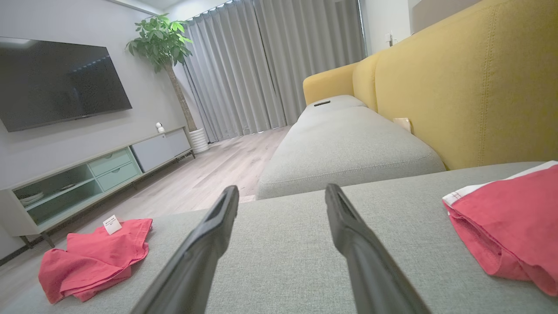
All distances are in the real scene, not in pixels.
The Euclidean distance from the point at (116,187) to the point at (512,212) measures 100.5 inches.
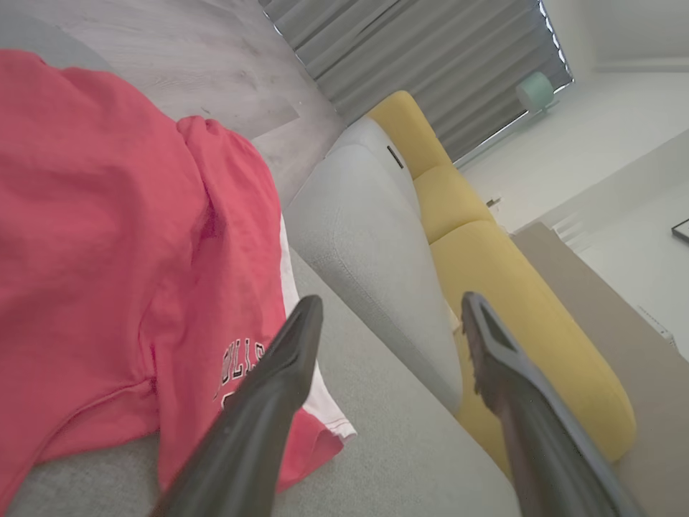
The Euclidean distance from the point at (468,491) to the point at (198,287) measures 17.5 inches.
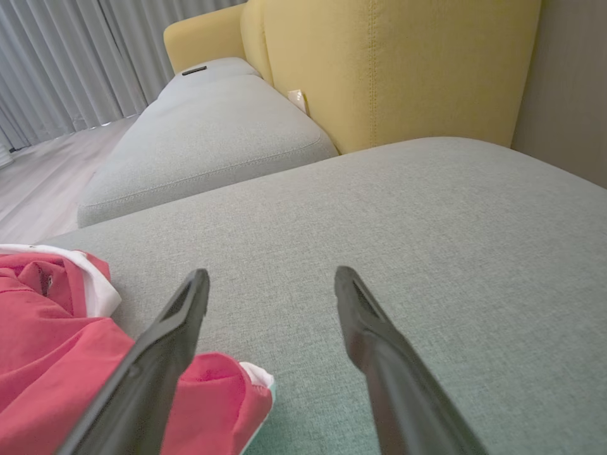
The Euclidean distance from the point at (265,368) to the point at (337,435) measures 2.1 inches.
